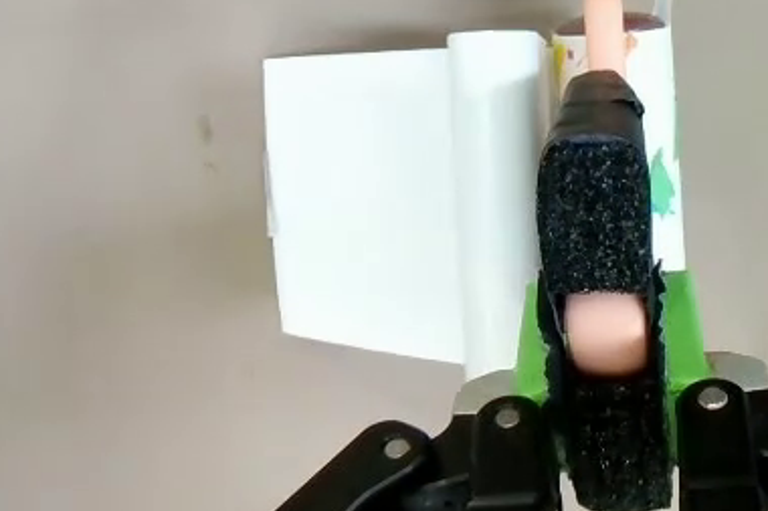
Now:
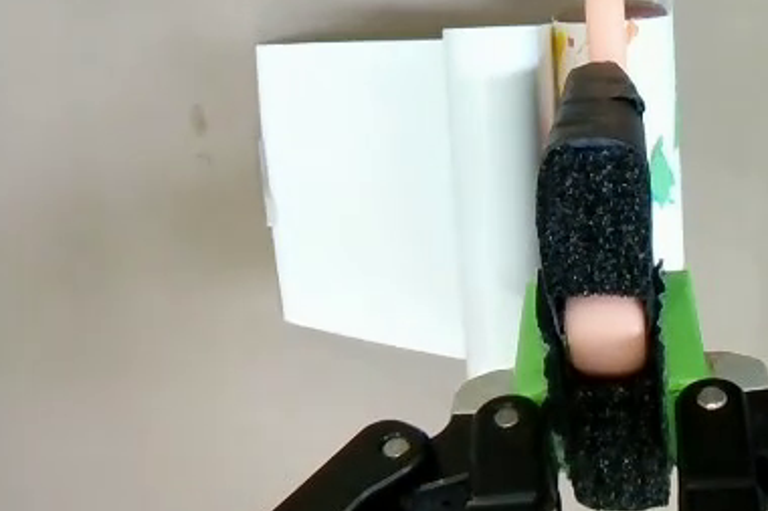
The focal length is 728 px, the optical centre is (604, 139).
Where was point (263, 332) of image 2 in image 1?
[263, 344]
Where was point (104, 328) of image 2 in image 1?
[103, 333]
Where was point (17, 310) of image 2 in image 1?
[16, 311]
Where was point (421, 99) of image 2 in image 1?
[424, 107]
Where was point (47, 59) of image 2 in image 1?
[60, 64]
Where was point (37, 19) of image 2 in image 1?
[52, 24]
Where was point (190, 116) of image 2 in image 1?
[198, 126]
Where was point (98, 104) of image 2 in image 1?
[108, 110]
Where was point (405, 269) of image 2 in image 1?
[405, 275]
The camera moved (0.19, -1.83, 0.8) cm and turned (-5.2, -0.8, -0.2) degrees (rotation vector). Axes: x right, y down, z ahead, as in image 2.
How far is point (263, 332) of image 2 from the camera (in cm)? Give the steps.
Match in image 1: (263, 344)
Lens distortion: too large to triangulate
Estimated depth: about 24.8 cm
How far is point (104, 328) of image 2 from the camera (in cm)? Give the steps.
Match in image 1: (103, 333)
Lens distortion: too large to triangulate
Estimated depth: about 21.4 cm
